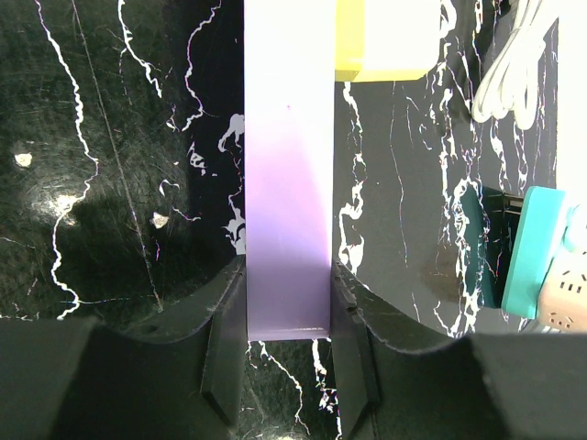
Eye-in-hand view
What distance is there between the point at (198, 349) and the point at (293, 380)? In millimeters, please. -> 153
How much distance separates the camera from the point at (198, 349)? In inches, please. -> 2.5
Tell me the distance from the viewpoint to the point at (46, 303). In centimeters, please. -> 12.3
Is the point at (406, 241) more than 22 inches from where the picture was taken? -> no
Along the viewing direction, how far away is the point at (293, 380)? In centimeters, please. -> 20.1
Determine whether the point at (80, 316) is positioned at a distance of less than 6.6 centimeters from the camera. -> no
